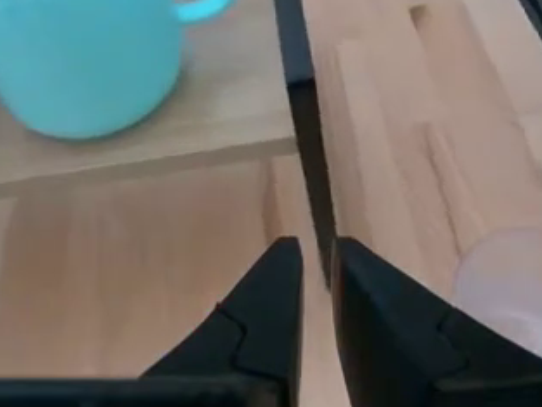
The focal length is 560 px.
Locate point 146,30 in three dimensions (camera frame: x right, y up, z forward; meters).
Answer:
(-0.047, 0.065, 0.205)

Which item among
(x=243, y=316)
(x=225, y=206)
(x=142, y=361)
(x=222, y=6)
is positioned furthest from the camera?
(x=225, y=206)

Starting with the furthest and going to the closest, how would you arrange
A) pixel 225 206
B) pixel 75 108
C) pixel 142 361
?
pixel 225 206 → pixel 142 361 → pixel 75 108

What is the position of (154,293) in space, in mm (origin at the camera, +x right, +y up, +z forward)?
(-74, -57, 362)

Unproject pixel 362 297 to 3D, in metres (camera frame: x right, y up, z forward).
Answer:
(0.013, -0.014, 0.083)

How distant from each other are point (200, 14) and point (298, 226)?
0.173 metres

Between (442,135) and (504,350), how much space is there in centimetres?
35.4

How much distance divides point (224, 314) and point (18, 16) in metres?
0.147

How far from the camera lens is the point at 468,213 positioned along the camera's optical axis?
1.191 feet

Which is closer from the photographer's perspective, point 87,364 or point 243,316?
point 243,316

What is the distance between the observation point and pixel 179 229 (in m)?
0.386

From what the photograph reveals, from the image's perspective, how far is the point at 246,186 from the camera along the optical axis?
398mm

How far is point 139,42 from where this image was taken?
8.05 inches

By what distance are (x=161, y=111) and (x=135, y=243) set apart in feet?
0.528

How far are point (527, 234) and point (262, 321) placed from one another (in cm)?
32.0

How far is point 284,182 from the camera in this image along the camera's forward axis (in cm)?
39.5

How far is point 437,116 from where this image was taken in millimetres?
409

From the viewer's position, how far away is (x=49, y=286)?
1.230ft

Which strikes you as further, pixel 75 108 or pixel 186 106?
pixel 186 106

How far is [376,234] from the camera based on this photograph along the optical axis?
363mm

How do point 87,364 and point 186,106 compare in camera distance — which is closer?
point 186,106

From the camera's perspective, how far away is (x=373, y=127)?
412mm

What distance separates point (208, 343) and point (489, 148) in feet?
1.190
